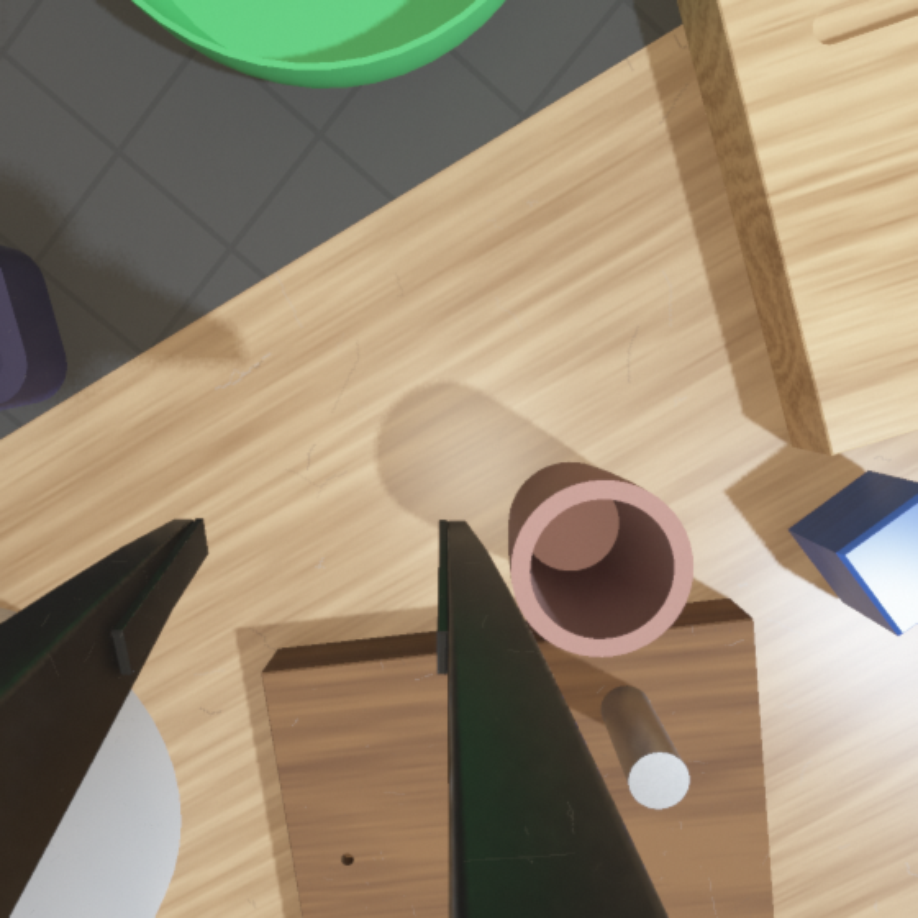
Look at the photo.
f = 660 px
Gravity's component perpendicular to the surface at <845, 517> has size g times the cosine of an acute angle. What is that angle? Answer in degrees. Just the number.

90

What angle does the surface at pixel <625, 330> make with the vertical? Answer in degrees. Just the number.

90

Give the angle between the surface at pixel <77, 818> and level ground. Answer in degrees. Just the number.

86

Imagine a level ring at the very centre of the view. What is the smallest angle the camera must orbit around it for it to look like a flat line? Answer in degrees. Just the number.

83

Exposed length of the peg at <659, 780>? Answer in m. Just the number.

0.04

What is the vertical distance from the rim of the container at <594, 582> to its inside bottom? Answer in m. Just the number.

0.05

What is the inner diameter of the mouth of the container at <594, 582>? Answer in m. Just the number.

0.03

